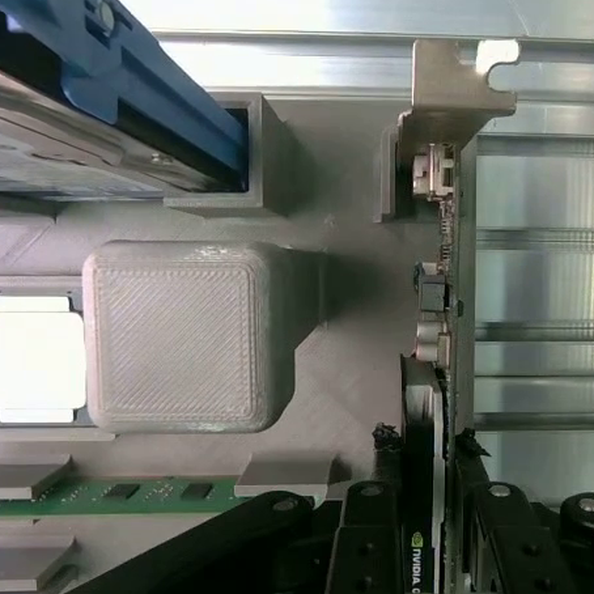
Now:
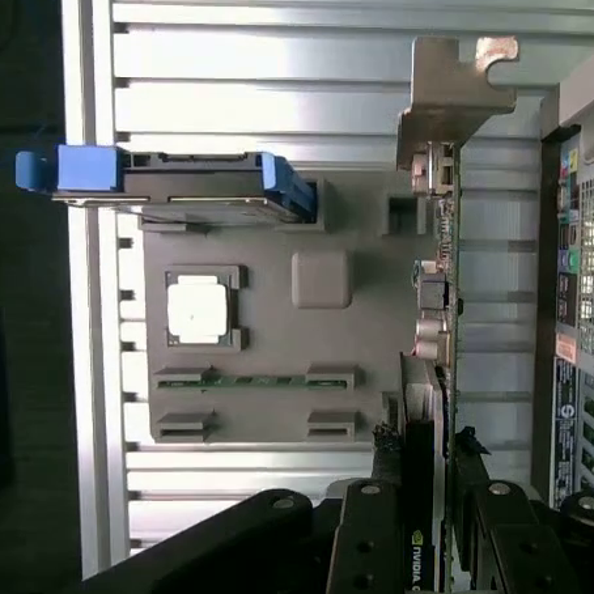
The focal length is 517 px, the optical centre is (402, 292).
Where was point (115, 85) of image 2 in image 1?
out of view
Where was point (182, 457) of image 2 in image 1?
out of view
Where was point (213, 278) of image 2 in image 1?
[63, 300]
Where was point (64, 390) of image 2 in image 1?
hidden
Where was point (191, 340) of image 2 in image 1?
[21, 418]
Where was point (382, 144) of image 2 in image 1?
[382, 55]
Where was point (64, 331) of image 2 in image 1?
hidden
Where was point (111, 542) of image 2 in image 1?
out of view
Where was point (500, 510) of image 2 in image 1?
on the gripper
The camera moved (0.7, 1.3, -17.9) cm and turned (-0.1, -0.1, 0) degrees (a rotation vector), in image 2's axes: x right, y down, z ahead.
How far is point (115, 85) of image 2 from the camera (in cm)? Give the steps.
Same point in image 1: out of view, so can't triangulate
Depth by eye ≈ 38.6 cm
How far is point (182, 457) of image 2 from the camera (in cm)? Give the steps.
Same point in image 1: out of view, so can't triangulate
Depth by eye ≈ 40.6 cm
